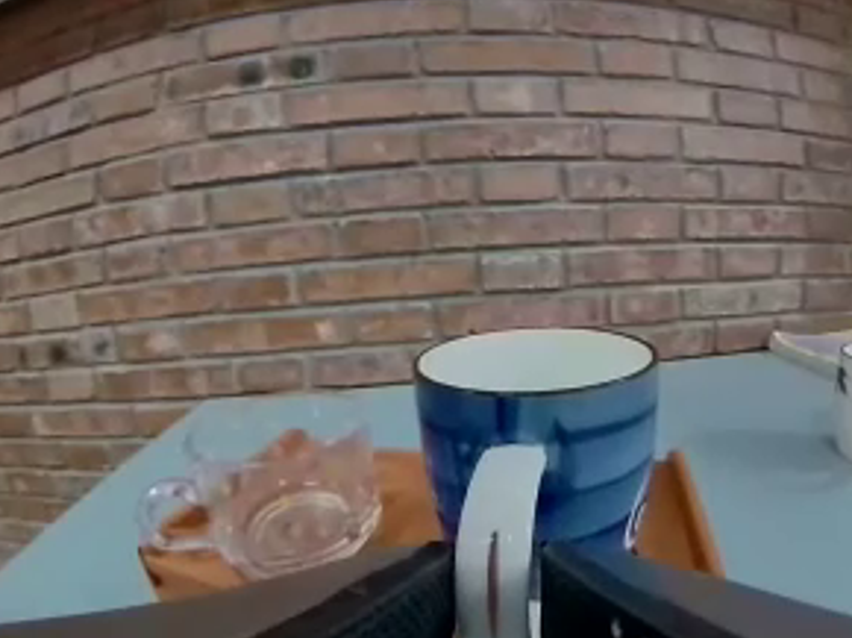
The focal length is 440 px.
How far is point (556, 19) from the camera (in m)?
0.52
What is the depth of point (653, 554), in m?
0.16
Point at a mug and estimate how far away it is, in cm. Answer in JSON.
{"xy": [536, 421], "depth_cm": 10.7}
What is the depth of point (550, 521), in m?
0.11
